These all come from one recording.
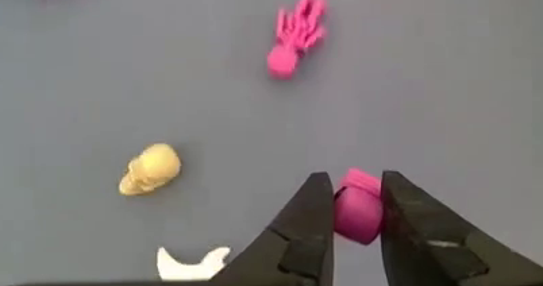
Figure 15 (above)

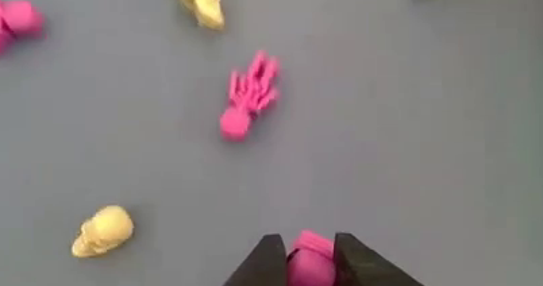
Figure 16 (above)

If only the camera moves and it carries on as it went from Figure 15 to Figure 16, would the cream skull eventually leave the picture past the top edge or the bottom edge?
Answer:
the bottom edge
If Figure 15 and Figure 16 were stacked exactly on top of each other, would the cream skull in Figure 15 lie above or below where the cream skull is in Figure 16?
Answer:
above
